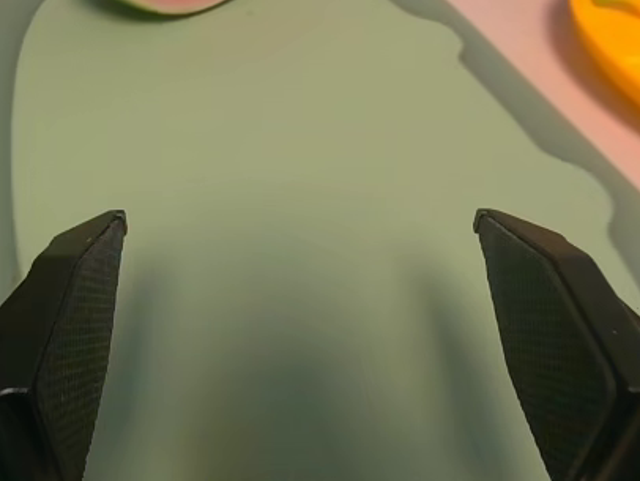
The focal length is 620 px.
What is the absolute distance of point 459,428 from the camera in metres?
0.159

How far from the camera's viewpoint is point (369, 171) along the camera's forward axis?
0.710 feet

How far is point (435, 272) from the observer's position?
0.189 meters

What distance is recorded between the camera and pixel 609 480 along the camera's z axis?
0.091 meters

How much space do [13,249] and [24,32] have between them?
0.397 feet

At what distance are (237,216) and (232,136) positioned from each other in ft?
0.127

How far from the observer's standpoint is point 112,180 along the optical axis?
0.651 feet

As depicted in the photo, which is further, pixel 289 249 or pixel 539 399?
pixel 289 249

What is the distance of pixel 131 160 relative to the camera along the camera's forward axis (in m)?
0.206

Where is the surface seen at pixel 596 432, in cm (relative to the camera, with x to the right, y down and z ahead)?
(3.7, 2.5, 8.9)

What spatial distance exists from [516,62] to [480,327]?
0.472 ft

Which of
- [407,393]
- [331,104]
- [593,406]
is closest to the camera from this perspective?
[593,406]

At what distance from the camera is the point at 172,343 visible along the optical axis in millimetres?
164

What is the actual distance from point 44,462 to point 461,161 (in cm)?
17.4

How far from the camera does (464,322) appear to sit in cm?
17.9

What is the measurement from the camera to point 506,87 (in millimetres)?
255

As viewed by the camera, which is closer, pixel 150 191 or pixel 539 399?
pixel 539 399

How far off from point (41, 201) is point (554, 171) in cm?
17.2

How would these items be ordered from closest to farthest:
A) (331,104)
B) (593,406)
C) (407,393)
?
(593,406)
(407,393)
(331,104)

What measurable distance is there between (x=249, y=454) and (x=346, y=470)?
0.073ft

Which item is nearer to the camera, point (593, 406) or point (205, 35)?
point (593, 406)

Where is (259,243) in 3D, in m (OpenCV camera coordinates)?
(-0.019, 0.001, 0.189)

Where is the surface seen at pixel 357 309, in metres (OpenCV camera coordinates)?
(0.010, 0.019, 0.178)
